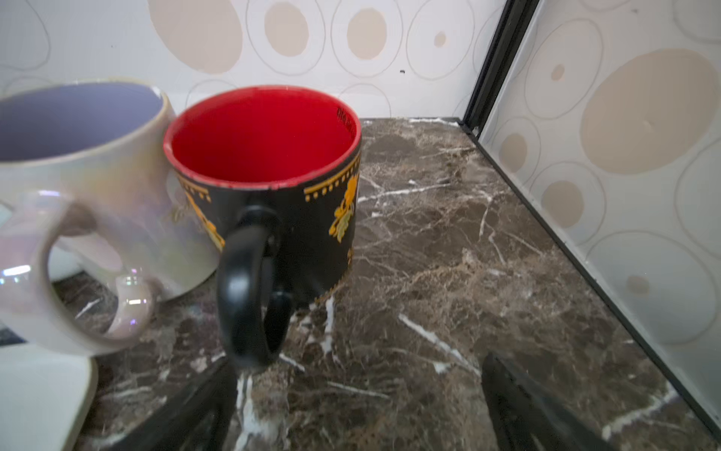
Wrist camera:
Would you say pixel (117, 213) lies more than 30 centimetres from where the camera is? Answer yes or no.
No.
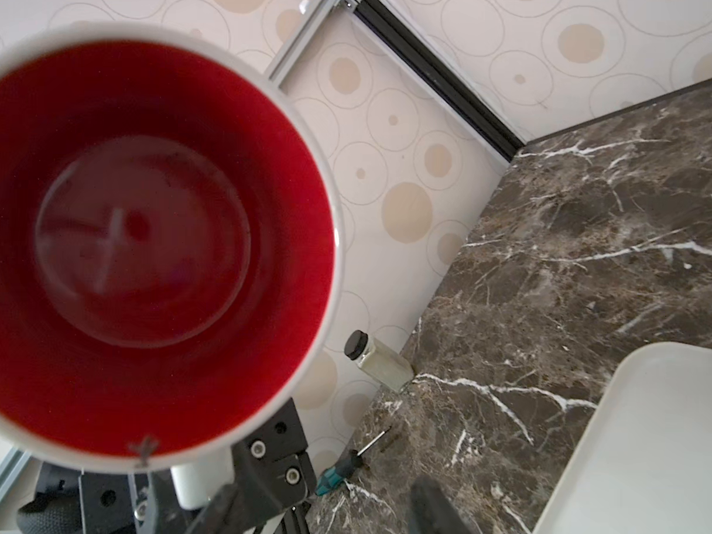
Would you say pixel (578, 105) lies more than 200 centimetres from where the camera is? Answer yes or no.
No.
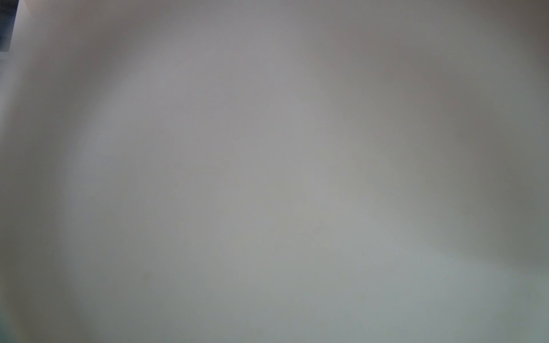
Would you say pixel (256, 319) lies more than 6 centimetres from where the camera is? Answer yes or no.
No.
